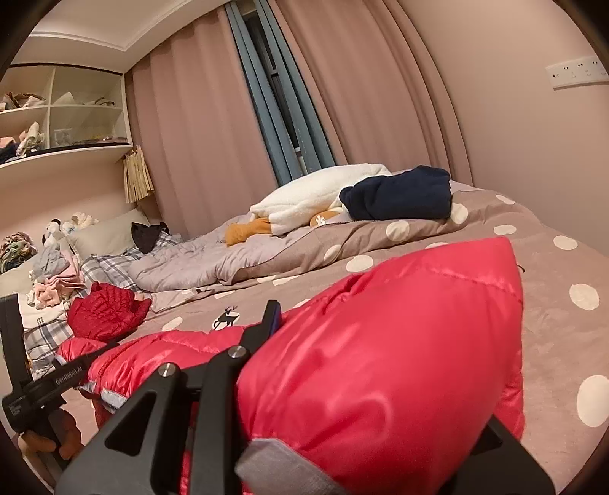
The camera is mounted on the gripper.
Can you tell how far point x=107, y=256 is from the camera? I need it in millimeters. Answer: 990 mm
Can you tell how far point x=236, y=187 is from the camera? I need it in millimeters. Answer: 1499 mm
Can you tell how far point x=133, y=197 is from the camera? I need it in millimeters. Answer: 1475 mm
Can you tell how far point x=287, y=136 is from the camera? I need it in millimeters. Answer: 1318 mm
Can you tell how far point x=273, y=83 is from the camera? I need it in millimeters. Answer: 1256 mm
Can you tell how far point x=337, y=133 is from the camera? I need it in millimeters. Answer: 1251 mm
